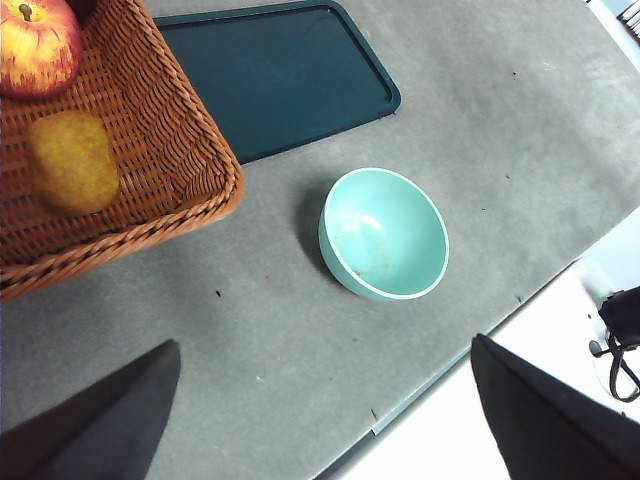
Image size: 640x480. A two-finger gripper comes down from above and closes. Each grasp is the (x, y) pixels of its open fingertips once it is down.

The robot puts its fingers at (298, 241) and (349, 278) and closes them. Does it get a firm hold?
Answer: No

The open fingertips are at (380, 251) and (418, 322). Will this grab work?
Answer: Yes

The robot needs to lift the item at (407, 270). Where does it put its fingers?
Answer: [[375, 253], [433, 311]]

